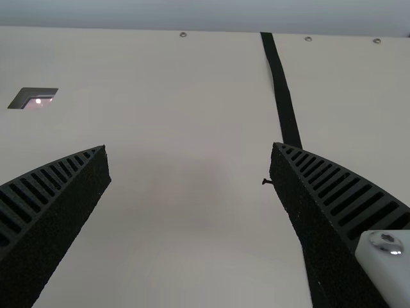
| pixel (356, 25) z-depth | 56.4 cm |
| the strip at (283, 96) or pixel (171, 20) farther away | pixel (171, 20) |
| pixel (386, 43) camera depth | 52.2 cm |
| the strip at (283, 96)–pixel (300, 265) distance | 26.2 cm |
